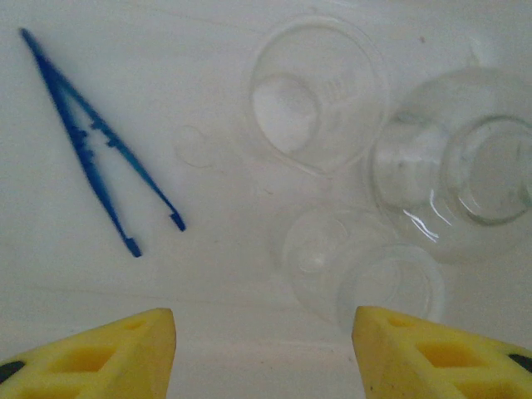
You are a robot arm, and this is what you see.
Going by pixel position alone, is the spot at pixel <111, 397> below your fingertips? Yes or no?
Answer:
Yes.
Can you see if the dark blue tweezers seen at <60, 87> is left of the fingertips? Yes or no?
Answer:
Yes.
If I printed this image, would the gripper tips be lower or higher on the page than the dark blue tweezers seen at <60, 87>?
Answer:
Lower.
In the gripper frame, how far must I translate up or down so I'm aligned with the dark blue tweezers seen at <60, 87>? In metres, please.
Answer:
0.054 m up.
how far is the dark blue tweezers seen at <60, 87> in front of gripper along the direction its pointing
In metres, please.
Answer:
~0.086 m.
